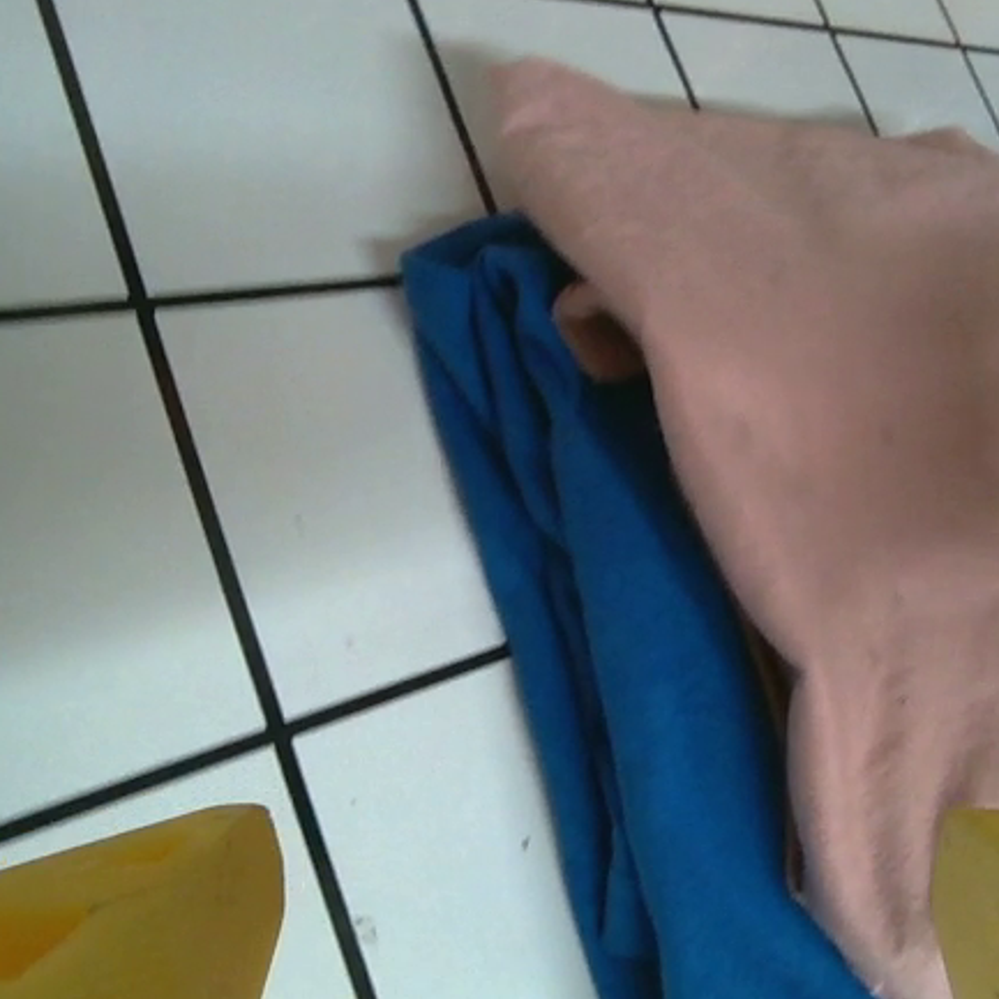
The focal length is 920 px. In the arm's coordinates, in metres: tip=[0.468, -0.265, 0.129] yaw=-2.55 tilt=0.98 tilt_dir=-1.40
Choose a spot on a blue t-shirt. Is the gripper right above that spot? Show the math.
Blue t-shirt: at (621, 654)
Going straight down, the gripper lands at: (308, 878)
Offset right in the picture ≈ 0.057 m
Offset up in the picture ≈ 0.047 m
Picture right, in the arm's axes = (cos(yaw), sin(yaw)) = (cos(-2.55), sin(-2.55)) = (-0.830, -0.558)
Picture up, in the arm's axes = (-sin(yaw), cos(yaw)) = (0.558, -0.830)
Move = offset right × picture right + offset up × picture up = 0.057 × (-0.830, -0.558) + 0.047 × (0.558, -0.830) = (-0.021, -0.071) m
Target = tip + move = (0.468, -0.265) + (-0.021, -0.071) = (0.447, -0.336) m
Distance to move = √((-0.021)² + (-0.071)²) = 0.074 m
Lined up (within 0.02 m)? 0.074 ≥ 0.02, so no
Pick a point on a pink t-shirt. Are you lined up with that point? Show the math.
Pink t-shirt: at (921, 469)
Going straight down, the gripper lands at: (308, 878)
Offset right in the picture ≈ 0.136 m
Offset up in the picture ≈ 0.102 m
Picture right, in the arm's axes = (cos(yaw), sin(yaw)) = (cos(-2.55), sin(-2.55)) = (-0.830, -0.558)
Picture up, in the arm's axes = (-sin(yaw), cos(yaw)) = (0.558, -0.830)
Move = offset right × picture right + offset up × picture up = 0.136 × (-0.830, -0.558) + 0.102 × (0.558, -0.830) = (-0.056, -0.161) m
Target = tip + move = (0.468, -0.265) + (-0.056, -0.161) = (0.412, -0.426) m
Distance to move = √((-0.056)² + (-0.161)²) = 0.170 m
Lined up (within 0.02 m)? 0.170 ≥ 0.02, so no
